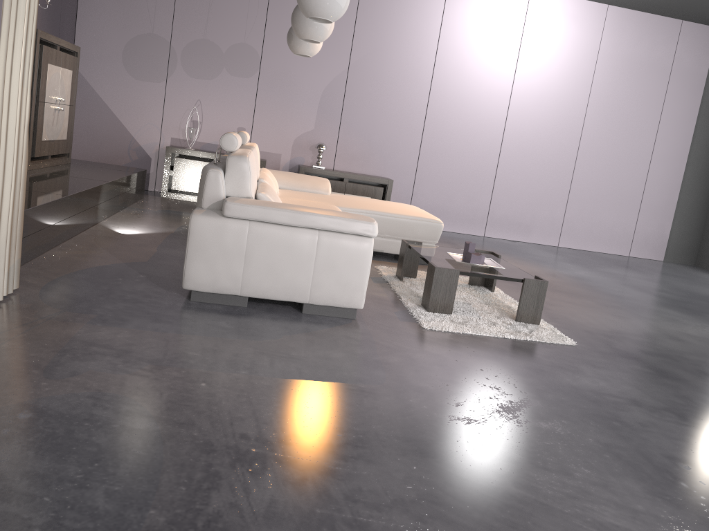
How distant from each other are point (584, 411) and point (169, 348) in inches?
65.6

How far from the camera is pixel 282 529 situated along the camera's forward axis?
4.70ft

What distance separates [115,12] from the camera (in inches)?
262

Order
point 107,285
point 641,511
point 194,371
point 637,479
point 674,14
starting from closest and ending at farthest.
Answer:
point 641,511 < point 637,479 < point 194,371 < point 107,285 < point 674,14

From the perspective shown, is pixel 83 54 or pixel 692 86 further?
pixel 692 86

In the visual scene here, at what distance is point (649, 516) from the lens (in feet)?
5.71

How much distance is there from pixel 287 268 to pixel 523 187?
205 inches

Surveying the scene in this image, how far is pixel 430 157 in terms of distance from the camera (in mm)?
7408

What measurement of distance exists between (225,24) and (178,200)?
203cm

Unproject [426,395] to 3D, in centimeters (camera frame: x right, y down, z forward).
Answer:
(28, 62, 236)

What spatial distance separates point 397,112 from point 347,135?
2.18 ft

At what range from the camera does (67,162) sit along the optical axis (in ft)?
18.7

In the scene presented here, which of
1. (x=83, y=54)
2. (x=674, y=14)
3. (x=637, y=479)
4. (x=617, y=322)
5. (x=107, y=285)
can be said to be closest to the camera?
(x=637, y=479)

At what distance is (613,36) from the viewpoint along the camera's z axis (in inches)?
294

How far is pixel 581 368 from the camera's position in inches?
118

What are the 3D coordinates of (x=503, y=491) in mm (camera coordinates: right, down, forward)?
(424, 732, 1752)

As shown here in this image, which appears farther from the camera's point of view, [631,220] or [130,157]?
[631,220]

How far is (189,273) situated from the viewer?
3.03m

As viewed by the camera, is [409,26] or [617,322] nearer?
[617,322]

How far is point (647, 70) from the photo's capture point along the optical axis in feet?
24.9

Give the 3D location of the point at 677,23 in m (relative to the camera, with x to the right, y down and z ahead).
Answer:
(3.97, -2.60, 7.54)

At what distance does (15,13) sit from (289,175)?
3.23 meters

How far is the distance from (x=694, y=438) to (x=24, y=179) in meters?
2.98
